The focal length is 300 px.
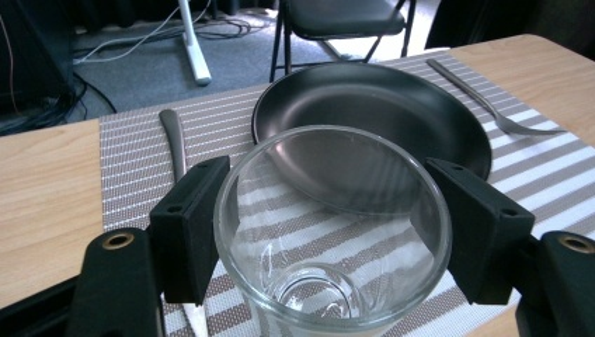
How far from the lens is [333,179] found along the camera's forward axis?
0.12 metres

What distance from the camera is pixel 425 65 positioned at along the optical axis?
0.40 metres

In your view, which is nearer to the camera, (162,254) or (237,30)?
(162,254)

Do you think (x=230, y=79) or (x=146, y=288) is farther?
(x=230, y=79)

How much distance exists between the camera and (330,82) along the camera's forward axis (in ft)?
1.06

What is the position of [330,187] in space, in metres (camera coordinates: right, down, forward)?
(0.014, 0.008, 0.127)

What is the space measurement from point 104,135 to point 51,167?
0.05 meters

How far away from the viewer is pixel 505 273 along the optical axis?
2.91 inches

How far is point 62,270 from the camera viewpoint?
20.0 cm

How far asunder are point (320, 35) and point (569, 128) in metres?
0.71

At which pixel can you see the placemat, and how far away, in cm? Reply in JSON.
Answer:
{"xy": [132, 162], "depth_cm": 26.4}

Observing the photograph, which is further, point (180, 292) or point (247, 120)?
point (247, 120)

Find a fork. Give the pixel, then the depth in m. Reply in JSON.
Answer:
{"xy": [491, 106], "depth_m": 0.340}

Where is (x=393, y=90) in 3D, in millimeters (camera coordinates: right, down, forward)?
(104, -82, 323)

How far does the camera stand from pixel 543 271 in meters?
0.06

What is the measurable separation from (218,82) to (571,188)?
1302 millimetres

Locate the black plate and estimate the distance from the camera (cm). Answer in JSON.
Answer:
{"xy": [372, 117], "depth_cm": 30.7}

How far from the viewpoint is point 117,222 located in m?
0.22

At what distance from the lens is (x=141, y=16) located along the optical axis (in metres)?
1.63

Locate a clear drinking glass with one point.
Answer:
(334, 232)

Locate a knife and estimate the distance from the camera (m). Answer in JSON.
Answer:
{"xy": [173, 141], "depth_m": 0.276}

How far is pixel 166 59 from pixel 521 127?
1526mm
